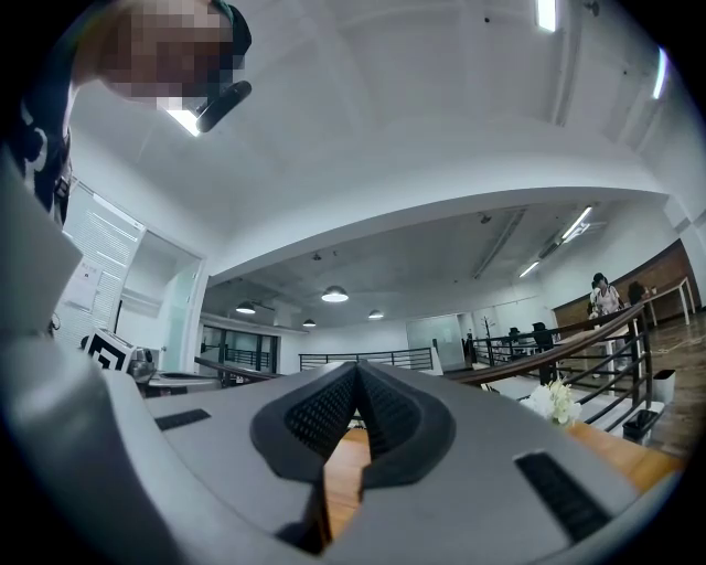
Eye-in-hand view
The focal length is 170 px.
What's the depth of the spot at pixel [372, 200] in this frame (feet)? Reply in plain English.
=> The distance from the camera to the spot at pixel [372, 200] is 4.5 ft.
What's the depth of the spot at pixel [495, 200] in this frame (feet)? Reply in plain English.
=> The distance from the camera to the spot at pixel [495, 200] is 3.4 ft.
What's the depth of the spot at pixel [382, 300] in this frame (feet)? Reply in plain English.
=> The distance from the camera to the spot at pixel [382, 300] is 22.6 ft.
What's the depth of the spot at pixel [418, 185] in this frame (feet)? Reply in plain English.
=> The distance from the camera to the spot at pixel [418, 185] is 4.1 ft.
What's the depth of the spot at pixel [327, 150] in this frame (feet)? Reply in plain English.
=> The distance from the camera to the spot at pixel [327, 150] is 6.8 ft.
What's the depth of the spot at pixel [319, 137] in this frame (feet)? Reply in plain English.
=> The distance from the camera to the spot at pixel [319, 137] is 6.2 ft.
